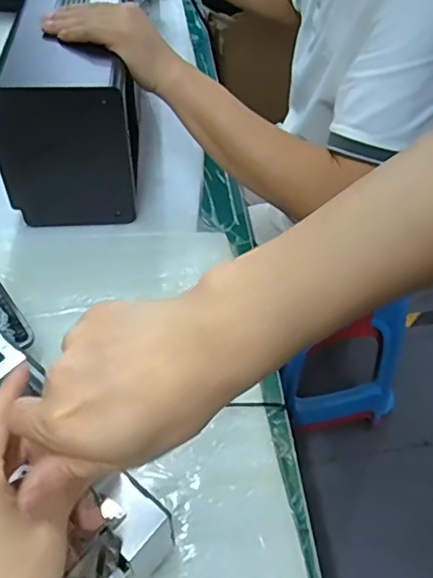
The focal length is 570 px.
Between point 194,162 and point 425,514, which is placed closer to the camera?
point 194,162

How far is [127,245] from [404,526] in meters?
1.037

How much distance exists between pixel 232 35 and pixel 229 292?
108.0cm

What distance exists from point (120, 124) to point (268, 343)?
41.8 cm

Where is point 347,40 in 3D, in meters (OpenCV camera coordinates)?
(0.150, -0.284, 0.623)

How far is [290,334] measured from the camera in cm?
26.2

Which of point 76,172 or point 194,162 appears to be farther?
point 194,162

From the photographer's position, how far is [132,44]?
0.609 metres

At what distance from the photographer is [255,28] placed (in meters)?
1.137

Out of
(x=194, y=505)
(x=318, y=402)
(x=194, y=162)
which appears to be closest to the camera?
(x=194, y=505)

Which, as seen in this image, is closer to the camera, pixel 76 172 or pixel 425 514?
pixel 76 172

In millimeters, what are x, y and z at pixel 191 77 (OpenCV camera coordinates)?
(-28, -241, 637)

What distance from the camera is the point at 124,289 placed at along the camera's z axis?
654 mm

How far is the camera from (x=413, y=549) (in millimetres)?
1338

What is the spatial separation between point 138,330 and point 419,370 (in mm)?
1266

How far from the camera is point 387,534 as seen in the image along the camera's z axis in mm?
1338

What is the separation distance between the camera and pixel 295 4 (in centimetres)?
94.3

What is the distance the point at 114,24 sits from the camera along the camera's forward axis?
61.0 cm

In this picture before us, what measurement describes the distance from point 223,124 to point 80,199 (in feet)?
0.643

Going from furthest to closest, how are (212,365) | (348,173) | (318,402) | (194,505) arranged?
1. (318,402)
2. (348,173)
3. (194,505)
4. (212,365)

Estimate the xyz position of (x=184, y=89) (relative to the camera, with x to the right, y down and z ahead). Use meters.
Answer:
(-0.036, -0.224, 0.631)

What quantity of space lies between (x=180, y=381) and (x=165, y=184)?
0.517m

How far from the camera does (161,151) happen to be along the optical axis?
2.604 feet
